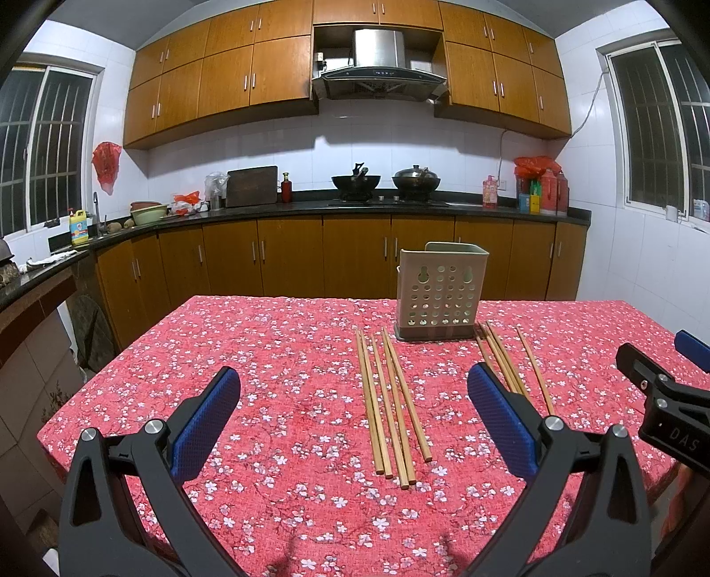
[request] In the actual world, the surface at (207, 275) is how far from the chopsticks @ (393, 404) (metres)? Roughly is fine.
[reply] Roughly 1.62 meters.
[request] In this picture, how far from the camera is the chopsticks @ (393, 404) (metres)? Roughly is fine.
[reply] Around 0.29 meters.
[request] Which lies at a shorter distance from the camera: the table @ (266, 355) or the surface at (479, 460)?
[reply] The surface at (479, 460) is closer.
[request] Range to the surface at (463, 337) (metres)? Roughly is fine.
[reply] About 0.42 meters.
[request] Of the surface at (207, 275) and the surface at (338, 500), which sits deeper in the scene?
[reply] That would be the surface at (207, 275).
